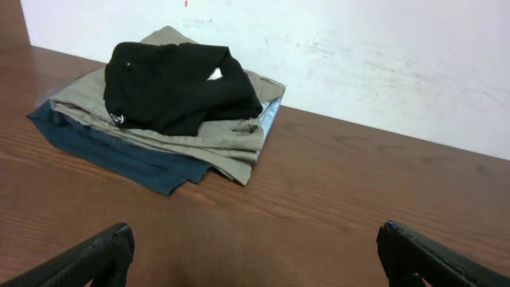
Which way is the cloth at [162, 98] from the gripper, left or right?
I'd say left.
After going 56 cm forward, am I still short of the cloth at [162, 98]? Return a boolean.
False
